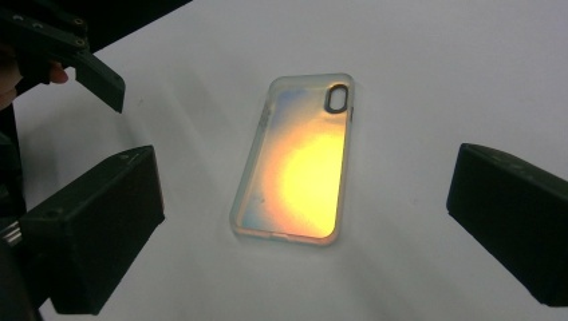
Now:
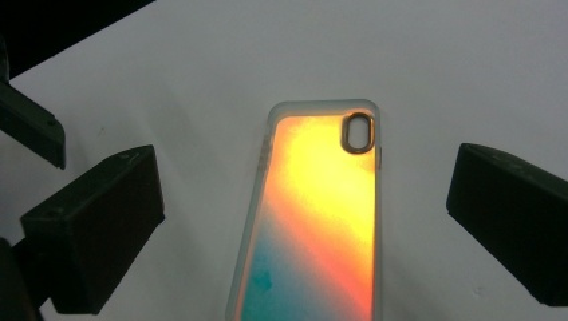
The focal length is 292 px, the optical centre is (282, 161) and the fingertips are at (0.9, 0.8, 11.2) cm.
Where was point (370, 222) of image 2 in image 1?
[339, 162]
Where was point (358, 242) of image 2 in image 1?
[330, 178]
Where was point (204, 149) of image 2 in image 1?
[218, 113]
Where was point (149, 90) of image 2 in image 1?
[177, 71]
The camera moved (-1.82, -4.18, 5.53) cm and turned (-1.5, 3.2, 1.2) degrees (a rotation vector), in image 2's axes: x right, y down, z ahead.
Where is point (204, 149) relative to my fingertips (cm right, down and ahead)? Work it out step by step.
In image 1: (218, 113)
Lens distortion: small
With the camera's turn undone = (218, 113) rotated by (1.5, -3.2, -1.2) degrees = (199, 106)
Parallax in y = 106 - 149 = -43 px
Pixels from centre = 106 - 161 = -55 px
Depth = (focal length * move down - pixels from centre * move ahead) / parallax = (292 * (-4.18) - (-55) * 5.53) / (-43) = (-1220.56 - (-304.15)) / (-43) = -916.41 / (-43) = 21.3 cm
Right of the camera = (x - centre x) * depth / focal length = (204 - 282) * 21.3 / 292 = -5.7 cm
Down from the camera = (y - centre y) * depth / focal length = (149 - 161) * 21.3 / 292 = -0.9 cm
Offset = (right, down, depth) - fingertips = (-5.7, -0.9, 21.3) - (0.9, 0.8, 11.2) = (-6.6, -1.7, 10.1) cm
Between the fingers? no
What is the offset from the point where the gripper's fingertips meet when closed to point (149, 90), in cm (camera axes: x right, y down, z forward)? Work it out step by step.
In image 1: (177, 71)
Lens distortion: small
With the camera's turn undone = (177, 71) rotated by (1.5, -3.2, -1.2) degrees = (155, 63)
Parallax in y = 63 - 90 = -27 px
Pixels from centre = 63 - 161 = -98 px
Depth = (focal length * move down - pixels from centre * move ahead) / parallax = (292 * (-4.18) - (-98) * 5.53) / (-27) = (-1220.56 - (-541.94)) / (-27) = -678.62 / (-27) = 25.1 cm
Right of the camera ~ -11.6 cm
Down from the camera ~ -6.2 cm
Offset = (right, down, depth) - fingertips = (-11.6, -6.2, 25.1) - (0.9, 0.8, 11.2) = (-12.5, -7.0, 13.9) cm
Between the fingers? no
